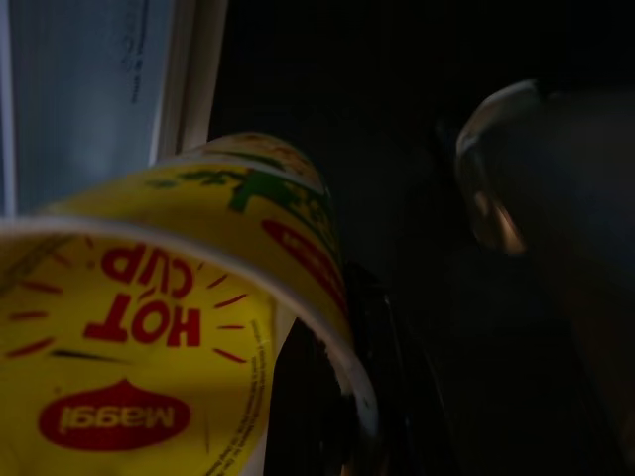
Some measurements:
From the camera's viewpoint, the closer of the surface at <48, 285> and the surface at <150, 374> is the surface at <48, 285>.
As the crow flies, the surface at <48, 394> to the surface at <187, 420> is 3 centimeters.
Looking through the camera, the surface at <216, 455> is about 11 centimeters away.
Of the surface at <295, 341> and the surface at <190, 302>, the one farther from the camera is the surface at <190, 302>.
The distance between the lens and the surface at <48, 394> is 9 centimeters.
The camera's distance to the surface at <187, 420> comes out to 11 centimeters.
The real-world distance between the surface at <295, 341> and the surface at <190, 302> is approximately 6 centimeters.
